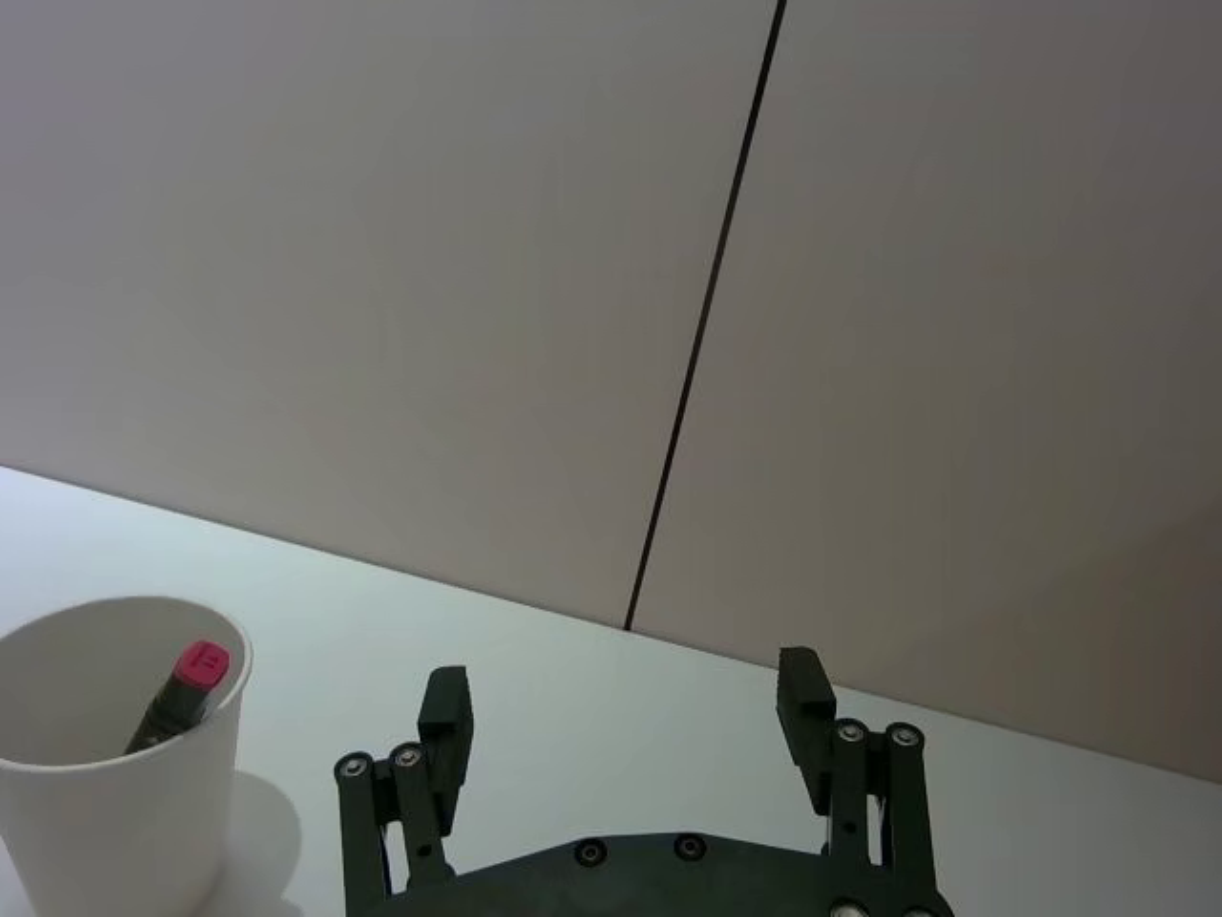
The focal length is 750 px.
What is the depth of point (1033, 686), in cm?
49.4
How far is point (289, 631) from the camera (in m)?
0.46
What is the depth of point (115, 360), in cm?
50.1
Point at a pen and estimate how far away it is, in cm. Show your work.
Location: (201, 667)
Edges: (158, 689), (202, 717)
Span in the image = √((202 - 158)² + (717 - 689)²) = 52 px
Actual span ≈ 1.6 cm
Depth = focal length · actual span / span in the image = 750 · 1.6 / 52 = 23.1 cm
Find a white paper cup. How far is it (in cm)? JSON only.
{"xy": [111, 831], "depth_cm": 24.9}
